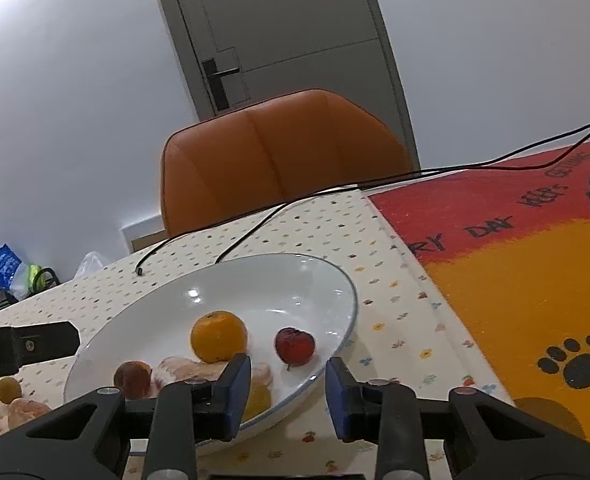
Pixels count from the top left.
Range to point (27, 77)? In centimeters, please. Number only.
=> 149.6
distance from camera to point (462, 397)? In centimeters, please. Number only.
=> 8.3
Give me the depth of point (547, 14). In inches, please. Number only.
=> 24.2
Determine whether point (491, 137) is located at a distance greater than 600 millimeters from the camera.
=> yes
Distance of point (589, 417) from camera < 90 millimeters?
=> no
